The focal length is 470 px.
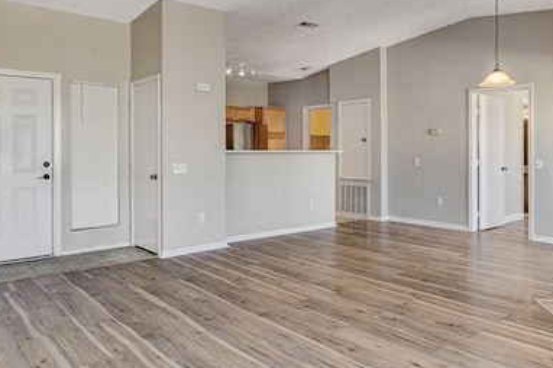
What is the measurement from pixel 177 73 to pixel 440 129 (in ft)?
13.3

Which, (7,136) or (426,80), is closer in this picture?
(7,136)

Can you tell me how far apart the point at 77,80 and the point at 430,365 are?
4.67m

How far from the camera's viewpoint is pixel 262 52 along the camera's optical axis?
7575 mm

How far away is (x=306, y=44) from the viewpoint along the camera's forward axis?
7.17m

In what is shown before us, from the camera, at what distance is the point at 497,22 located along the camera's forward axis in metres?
6.30

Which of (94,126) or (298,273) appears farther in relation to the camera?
(94,126)

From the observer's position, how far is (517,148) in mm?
7734

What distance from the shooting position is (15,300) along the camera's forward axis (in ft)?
12.8

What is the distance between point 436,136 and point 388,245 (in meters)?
2.16

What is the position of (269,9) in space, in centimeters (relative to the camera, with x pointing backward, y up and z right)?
(-559, 213, -8)

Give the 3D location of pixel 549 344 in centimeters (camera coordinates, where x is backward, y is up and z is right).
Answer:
(-298, -99, 170)

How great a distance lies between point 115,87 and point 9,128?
124 cm

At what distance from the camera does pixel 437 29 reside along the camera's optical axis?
6907mm

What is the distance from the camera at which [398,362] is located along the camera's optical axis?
274cm

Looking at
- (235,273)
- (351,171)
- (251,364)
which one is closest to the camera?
(251,364)

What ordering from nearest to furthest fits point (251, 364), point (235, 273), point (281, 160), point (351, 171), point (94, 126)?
point (251, 364), point (235, 273), point (94, 126), point (281, 160), point (351, 171)

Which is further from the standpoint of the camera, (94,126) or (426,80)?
(426,80)

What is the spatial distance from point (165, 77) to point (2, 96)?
1689 millimetres

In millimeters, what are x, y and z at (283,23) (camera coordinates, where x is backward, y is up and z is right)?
(-6166, 2149, 90)

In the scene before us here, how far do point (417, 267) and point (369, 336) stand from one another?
1938 mm

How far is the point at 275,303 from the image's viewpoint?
3.78 metres

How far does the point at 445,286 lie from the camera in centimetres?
419
